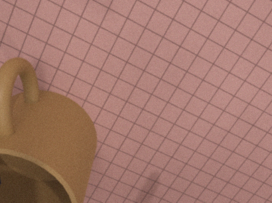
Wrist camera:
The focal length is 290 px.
how far is the hand from the mug at the finger tips
I estimate 8.1cm.
